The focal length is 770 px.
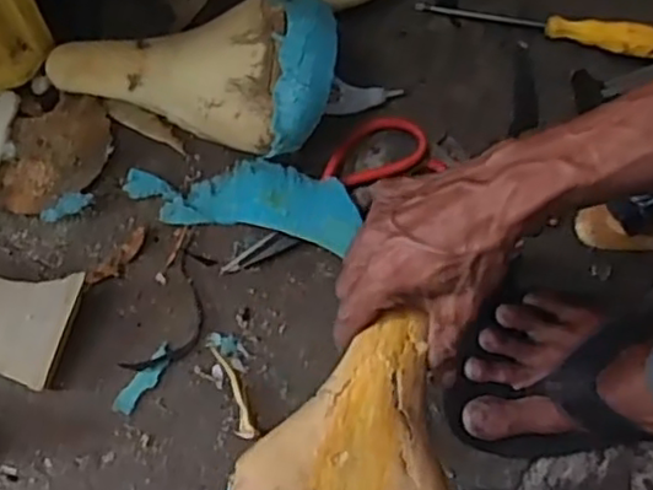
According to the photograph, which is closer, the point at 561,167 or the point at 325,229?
the point at 561,167

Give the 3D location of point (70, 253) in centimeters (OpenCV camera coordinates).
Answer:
(-21.2, 0.7, 62.6)

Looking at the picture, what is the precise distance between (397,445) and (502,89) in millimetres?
354

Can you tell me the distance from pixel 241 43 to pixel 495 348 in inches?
12.34

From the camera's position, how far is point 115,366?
61.3 cm

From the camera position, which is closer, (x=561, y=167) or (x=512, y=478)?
(x=561, y=167)

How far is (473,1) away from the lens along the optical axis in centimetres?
70.1

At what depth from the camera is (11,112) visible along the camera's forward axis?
626 mm

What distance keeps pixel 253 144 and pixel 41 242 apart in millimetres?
195

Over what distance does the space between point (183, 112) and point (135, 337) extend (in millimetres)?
187

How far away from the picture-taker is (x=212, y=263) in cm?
63.7

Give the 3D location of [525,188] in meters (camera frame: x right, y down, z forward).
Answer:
(0.114, -0.033, 0.451)

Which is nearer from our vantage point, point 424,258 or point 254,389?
point 424,258

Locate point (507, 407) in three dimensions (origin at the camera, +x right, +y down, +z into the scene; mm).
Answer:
(139, 125, 614)

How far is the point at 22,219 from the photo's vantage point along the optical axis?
62.5cm

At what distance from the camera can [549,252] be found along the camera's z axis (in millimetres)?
673

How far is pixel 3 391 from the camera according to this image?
1.957 ft

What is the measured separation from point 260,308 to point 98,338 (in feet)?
0.438

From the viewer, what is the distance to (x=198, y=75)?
604mm

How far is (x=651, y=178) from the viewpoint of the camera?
443mm

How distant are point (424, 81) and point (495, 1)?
0.103m
